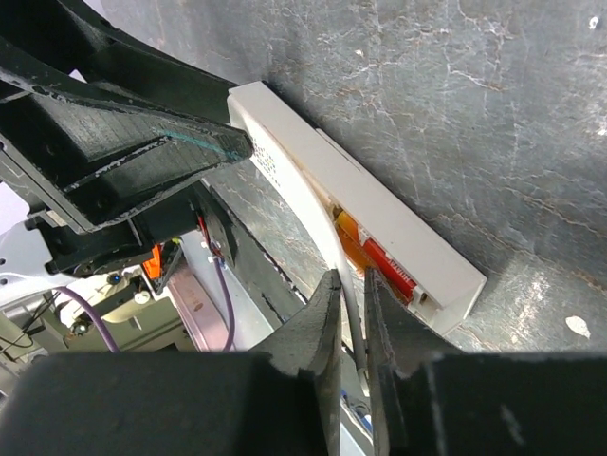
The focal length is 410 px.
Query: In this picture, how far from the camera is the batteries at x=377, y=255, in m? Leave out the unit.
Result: 0.144
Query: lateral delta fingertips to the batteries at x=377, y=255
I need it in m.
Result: right by 0.008
